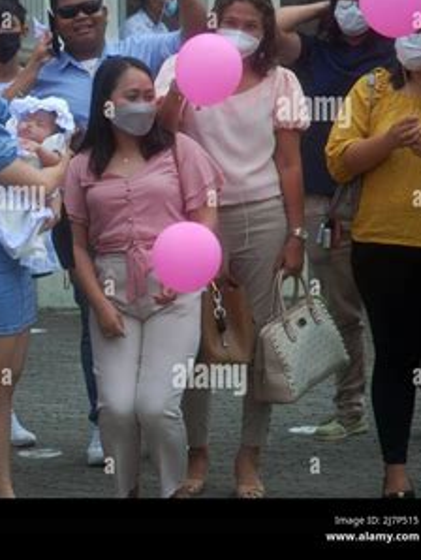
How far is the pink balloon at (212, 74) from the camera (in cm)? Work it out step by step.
Opposite edges: (208, 32), (208, 106)
Physical size: about 23.1 cm
Size in pixels = 106 - 32 = 74 px
Focal length: about 2280 px
Distance from the camera = focal length * physical size / size in pixels = 2280 * 23.1 / 74 = 711.7 cm
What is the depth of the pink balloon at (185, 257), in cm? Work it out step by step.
Opposite edges: (185, 221), (185, 293)
Physical size: about 22.4 cm
Size in pixels = 293 - 221 = 72 px
Distance from the camera = focal length * physical size / size in pixels = 2280 * 22.4 / 72 = 709.3 cm
